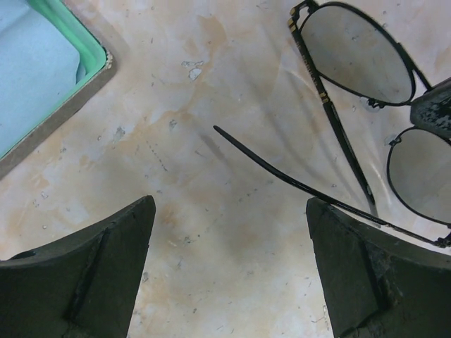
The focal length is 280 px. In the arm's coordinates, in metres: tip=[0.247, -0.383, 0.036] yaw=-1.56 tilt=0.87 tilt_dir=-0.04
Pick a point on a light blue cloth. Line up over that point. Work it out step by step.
Light blue cloth: at (39, 63)
Where the gripper would land: (229, 200)
Gap right in the picture ~ -0.105 m
Gap up in the picture ~ 0.079 m
Picture right, in the arm's axes = (cos(yaw), sin(yaw)) = (cos(-1.56), sin(-1.56)) = (0.011, -1.000)
Picture up, in the arm's axes = (-sin(yaw), cos(yaw)) = (1.000, 0.011)
Move = gap right * picture right + gap up * picture up = -0.105 * (0.011, -1.000) + 0.079 * (1.000, 0.011) = (0.078, 0.106) m
Goal = tip + move = (0.247, -0.383) + (0.078, 0.106) = (0.325, -0.277) m
Distance to move = sqrt(0.078**2 + 0.106**2) = 0.132 m
Lined up to begin with (within 0.02 m)? 0.132 >= 0.02, so no
